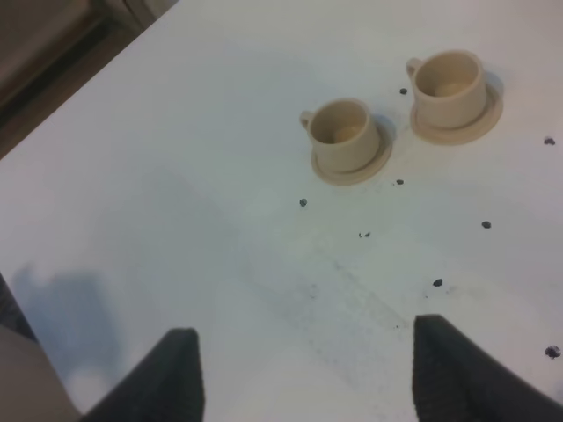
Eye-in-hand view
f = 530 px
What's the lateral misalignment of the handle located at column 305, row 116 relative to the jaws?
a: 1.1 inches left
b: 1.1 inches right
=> b: 1.1 inches right
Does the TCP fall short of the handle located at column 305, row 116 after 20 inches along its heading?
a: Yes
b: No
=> b: No
